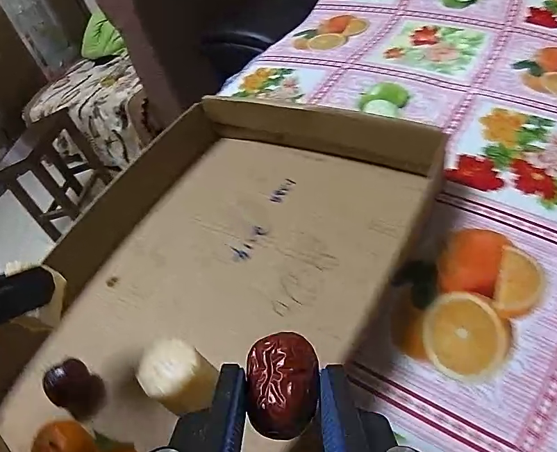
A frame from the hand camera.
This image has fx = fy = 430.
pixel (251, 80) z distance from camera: 42 centimetres.
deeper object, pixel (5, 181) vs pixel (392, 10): Pixel (5, 181).
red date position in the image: (282, 385)
